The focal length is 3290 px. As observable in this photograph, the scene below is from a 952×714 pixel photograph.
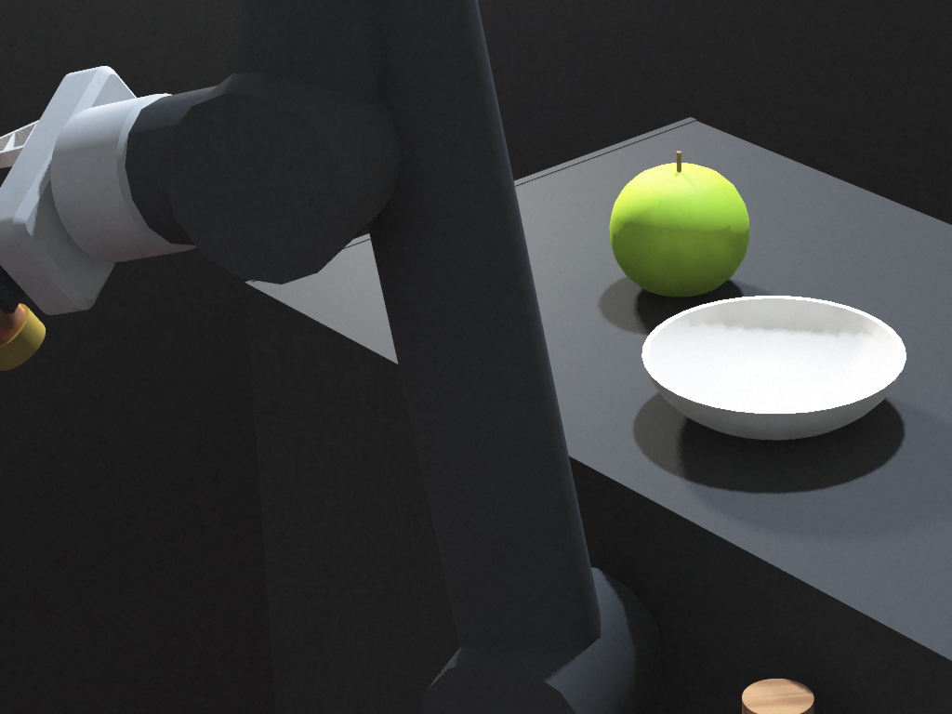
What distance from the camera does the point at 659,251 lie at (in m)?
1.602

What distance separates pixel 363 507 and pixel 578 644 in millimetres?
253

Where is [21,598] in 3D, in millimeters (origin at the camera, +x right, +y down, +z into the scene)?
(-263, 140, 1907)

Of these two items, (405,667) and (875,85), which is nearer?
(405,667)

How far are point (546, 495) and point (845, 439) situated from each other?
6.94 inches

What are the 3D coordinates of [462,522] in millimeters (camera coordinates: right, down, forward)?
(-6, 70, 1393)

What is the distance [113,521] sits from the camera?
1.933 metres

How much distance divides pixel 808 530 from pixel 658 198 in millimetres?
241

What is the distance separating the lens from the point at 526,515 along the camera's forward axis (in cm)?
138.9

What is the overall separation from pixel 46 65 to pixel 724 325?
1.463ft

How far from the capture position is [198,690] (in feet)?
6.635

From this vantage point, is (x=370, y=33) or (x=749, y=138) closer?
(x=370, y=33)

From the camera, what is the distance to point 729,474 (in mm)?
1473

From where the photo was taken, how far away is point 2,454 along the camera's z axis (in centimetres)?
186.3

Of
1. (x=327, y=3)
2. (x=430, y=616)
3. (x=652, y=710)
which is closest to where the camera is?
(x=327, y=3)

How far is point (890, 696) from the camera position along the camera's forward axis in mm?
1366

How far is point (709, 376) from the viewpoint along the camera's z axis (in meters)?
1.546
